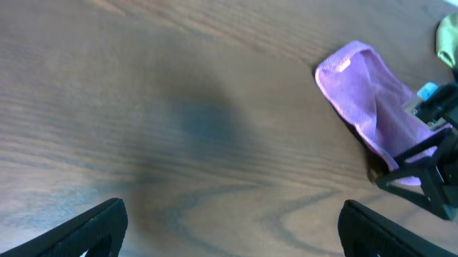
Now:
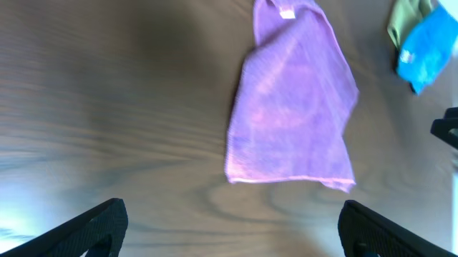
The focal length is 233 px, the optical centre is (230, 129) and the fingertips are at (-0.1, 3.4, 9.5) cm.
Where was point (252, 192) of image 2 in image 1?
[327, 220]
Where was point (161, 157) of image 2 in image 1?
[230, 182]
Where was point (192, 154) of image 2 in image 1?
[262, 179]
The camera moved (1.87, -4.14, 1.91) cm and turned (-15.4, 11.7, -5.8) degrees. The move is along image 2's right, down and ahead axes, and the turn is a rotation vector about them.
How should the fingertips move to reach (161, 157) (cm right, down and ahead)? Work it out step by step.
In image 1: (230, 182)
Lens distortion: small
Without the rotation = (230, 182) rotated by (15.4, -11.7, 5.8) degrees = (180, 116)
Disparity in y = 116 - 157 = -41 px
Pixels from centre = 116 - 129 = -13 px
Depth = (focal length * move down - pixels from centre * move ahead) / disparity = (233 * (-4.14) - (-13) * 1.91) / (-41) = (-964.62 - (-24.83)) / (-41) = -939.79 / (-41) = 22.9 cm
Right of the camera = (x - centre x) * depth / focal length = (161 - 230) * 22.9 / 233 = -6.8 cm
Down from the camera = (y - centre y) * depth / focal length = (157 - 129) * 22.9 / 233 = 2.8 cm
From the fingertips = (right, down, depth) - fingertips = (-6.8, 2.8, 22.9) - (-0.1, 3.4, 9.5) = (-6.7, -0.6, 13.4) cm
Between the fingers? no
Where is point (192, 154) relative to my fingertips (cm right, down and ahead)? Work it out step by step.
In image 1: (262, 179)
Lens distortion: small
Without the rotation = (262, 179) rotated by (15.4, -11.7, 5.8) degrees = (212, 116)
Disparity in y = 116 - 154 = -38 px
Pixels from centre = 116 - 129 = -13 px
Depth = (focal length * move down - pixels from centre * move ahead) / disparity = (233 * (-4.14) - (-13) * 1.91) / (-38) = (-964.62 - (-24.83)) / (-38) = -939.79 / (-38) = 24.7 cm
Right of the camera = (x - centre x) * depth / focal length = (192 - 230) * 24.7 / 233 = -4.0 cm
Down from the camera = (y - centre y) * depth / focal length = (154 - 129) * 24.7 / 233 = 2.7 cm
From the fingertips = (right, down, depth) - fingertips = (-4.0, 2.7, 24.7) - (-0.1, 3.4, 9.5) = (-3.9, -0.7, 15.2) cm
Between the fingers? no
